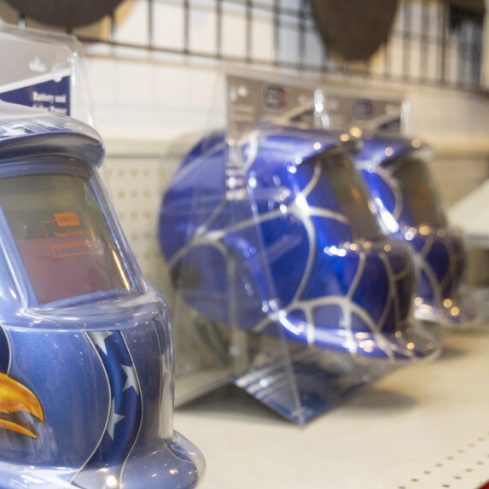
Depth comparison between the packaged helmet in background at <284, 258> and the helmet lens at <61, 235>: which is farther?
a: the helmet lens
b: the packaged helmet in background
b
Depth comparison between the blue welding helmet at <11, 322> and the spot at <179, 264>: which is farther?
a: the blue welding helmet at <11, 322>
b: the spot at <179, 264>
b
Please tell me the depth of the spot at <125, 176> as seen from the camera.
a: 8.6 feet
b: 4.5 feet
b
is the spot at <390, 333> closer than 10 feet to the camera
a: Yes
b: No
a
